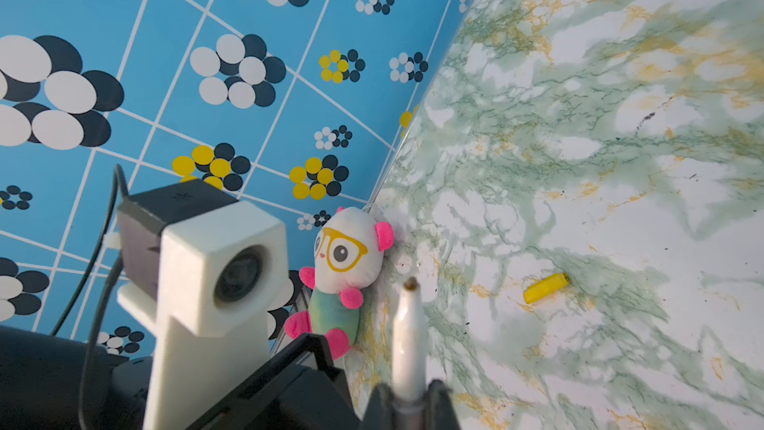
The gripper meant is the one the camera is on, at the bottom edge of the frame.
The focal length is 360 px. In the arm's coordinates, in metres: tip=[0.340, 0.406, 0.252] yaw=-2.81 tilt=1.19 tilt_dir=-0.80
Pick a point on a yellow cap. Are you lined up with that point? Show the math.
Yellow cap: pixel (544, 289)
Going straight down, the gripper lands at: (664, 420)
Gap right in the image ≈ -0.056 m
Gap up in the image ≈ 0.091 m
Image right, in the arm's axes = (cos(yaw), sin(yaw)) = (cos(-2.81), sin(-2.81)) = (-0.946, -0.326)
Image up, in the arm's axes = (-sin(yaw), cos(yaw)) = (0.326, -0.946)
Move = gap right × image right + gap up × image up = -0.056 × (-0.946, -0.326) + 0.091 × (0.326, -0.946) = (0.083, -0.068) m
Goal = tip + move = (0.340, 0.406) + (0.083, -0.068) = (0.423, 0.338) m
Distance to move = √(0.083² + (-0.068)²) = 0.107 m
Lined up (within 0.02 m)? 0.107 ≥ 0.02, so no
